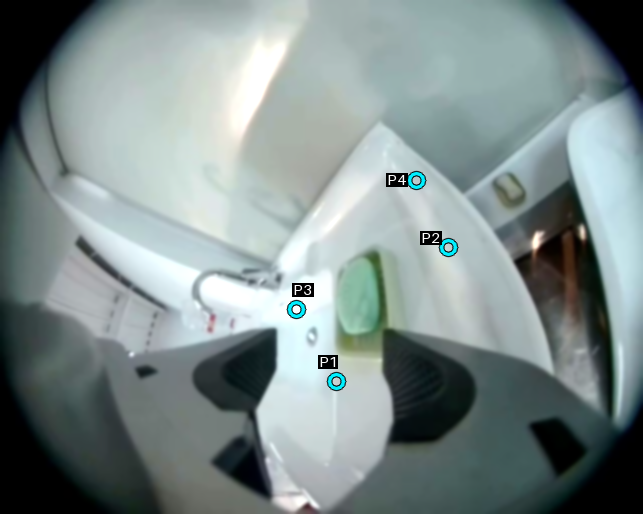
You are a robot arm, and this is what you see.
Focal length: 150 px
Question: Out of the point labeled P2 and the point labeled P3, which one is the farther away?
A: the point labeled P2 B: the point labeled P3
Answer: B

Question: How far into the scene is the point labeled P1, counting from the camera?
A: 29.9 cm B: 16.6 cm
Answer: B

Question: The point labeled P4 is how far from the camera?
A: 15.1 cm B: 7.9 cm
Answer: A

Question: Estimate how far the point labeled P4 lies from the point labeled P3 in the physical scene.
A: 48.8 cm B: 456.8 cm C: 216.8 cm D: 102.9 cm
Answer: A

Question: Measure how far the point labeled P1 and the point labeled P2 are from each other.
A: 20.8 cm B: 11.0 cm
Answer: A

